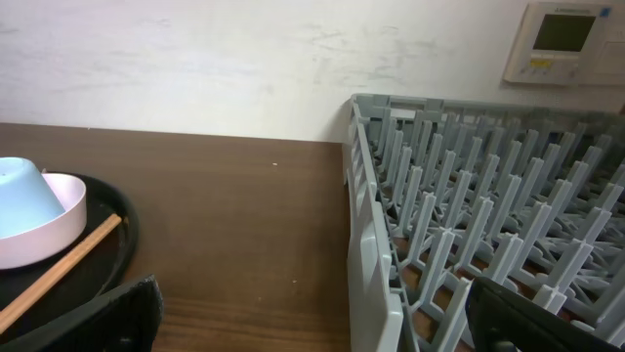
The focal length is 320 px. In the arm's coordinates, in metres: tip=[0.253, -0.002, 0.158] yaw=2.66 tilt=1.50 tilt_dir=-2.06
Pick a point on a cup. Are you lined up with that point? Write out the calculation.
Cup: pixel (31, 206)
Going straight down, the gripper lands: below the picture
Offset right in the picture ≈ -0.264 m
Offset up in the picture ≈ 0.181 m
Picture right, in the arm's axes = (cos(yaw), sin(yaw)) = (cos(2.66), sin(2.66)) = (-0.886, 0.463)
Picture up, in the arm's axes = (-sin(yaw), cos(yaw)) = (-0.463, -0.886)
Move = offset right × picture right + offset up × picture up = -0.264 × (-0.886, 0.463) + 0.181 × (-0.463, -0.886) = (0.150, -0.283) m
Target = tip + move = (0.253, -0.002) + (0.150, -0.283) = (0.403, -0.285) m
Length of the move = √(0.150² + (-0.283)²) = 0.320 m
Lined up (within 0.02 m)? 0.320 ≥ 0.02, so no
